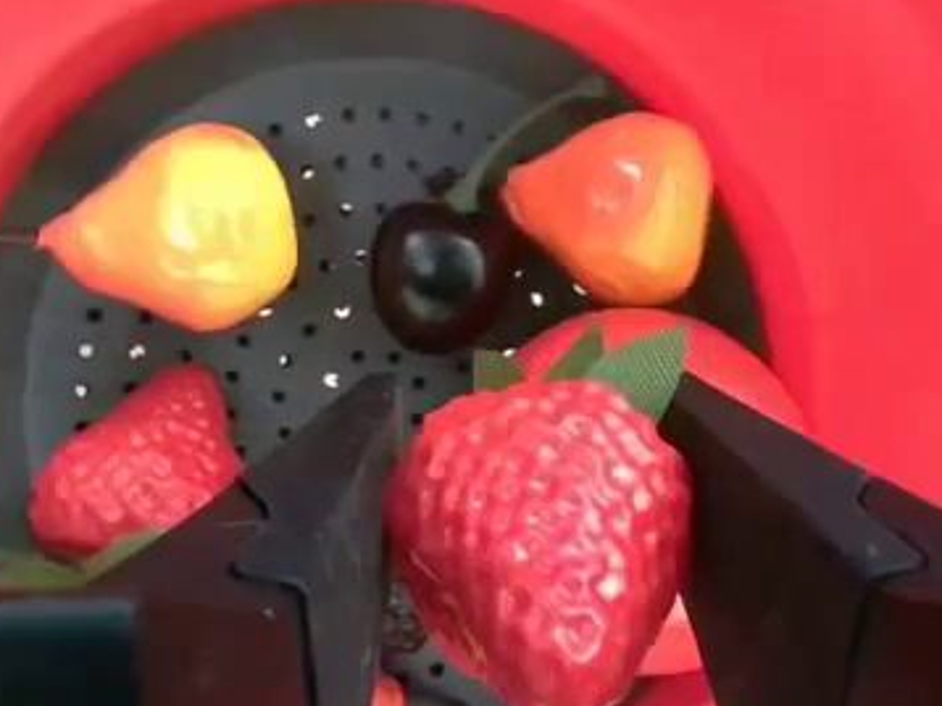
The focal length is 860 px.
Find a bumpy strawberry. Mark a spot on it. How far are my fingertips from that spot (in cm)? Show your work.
Where the fingertips would meet: pixel (544, 419), depth ~ 10.9 cm
Bumpy strawberry: pixel (530, 512), depth ~ 8.0 cm
Forward = object depth - fingertip depth = 8.0 - 10.9 = -2.9 cm
Right of the fingertips ~ -0.4 cm
Down from the fingertips ~ 0.4 cm
Distance = sqrt(forward**2 + right**2 + down**2) = sqrt((-2.9)**2 + (-0.4)**2 + 0.4**2) = 3.0 cm
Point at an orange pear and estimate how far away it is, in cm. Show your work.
Pixel: (617, 201)
Edges: (580, 133), (672, 299)
Span in pixels = sqrt((672 - 580)**2 + (299 - 133)**2) = 190 px
Physical span ~ 2.9 cm
Distance from the camera = focal length * physical span / span in pixels = 860 * 2.9 / 190 = 13.1 cm
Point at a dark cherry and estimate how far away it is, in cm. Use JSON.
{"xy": [432, 270], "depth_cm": 13.5}
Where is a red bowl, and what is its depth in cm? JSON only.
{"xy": [940, 198], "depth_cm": 11.3}
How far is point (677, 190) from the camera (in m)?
0.130
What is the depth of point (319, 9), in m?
0.138
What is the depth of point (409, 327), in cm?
13.7
